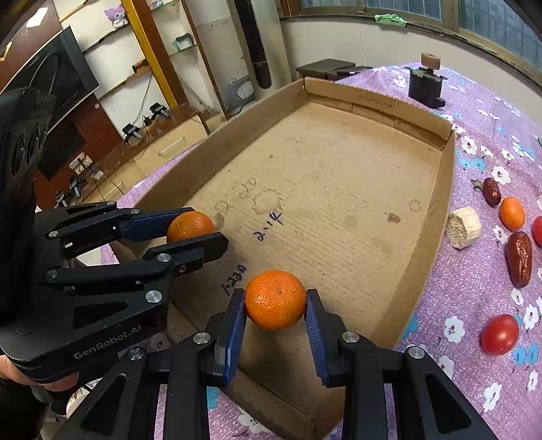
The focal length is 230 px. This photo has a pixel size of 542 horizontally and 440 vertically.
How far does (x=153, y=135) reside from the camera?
1449mm

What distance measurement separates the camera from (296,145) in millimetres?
227

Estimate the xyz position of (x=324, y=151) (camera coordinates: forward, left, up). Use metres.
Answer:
(0.216, -0.053, 0.070)

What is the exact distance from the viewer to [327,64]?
4.132 feet

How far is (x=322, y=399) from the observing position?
9.8cm

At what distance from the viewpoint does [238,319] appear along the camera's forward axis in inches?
3.58

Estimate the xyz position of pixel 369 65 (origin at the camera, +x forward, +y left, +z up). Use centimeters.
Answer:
(116.8, -65.8, 107.4)

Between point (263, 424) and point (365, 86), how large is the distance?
42.9 cm

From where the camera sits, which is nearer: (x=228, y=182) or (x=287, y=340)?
(x=287, y=340)

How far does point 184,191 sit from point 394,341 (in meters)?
0.203

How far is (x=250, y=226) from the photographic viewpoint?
176 millimetres

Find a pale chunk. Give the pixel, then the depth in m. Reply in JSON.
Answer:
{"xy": [464, 227], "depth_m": 0.118}

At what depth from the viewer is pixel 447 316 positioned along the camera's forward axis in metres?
0.108

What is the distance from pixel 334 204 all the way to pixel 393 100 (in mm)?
160

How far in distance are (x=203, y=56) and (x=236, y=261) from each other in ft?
6.349

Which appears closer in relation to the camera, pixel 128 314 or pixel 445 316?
pixel 128 314

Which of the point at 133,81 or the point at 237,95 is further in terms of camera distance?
the point at 237,95

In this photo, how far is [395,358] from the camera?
6.3 cm
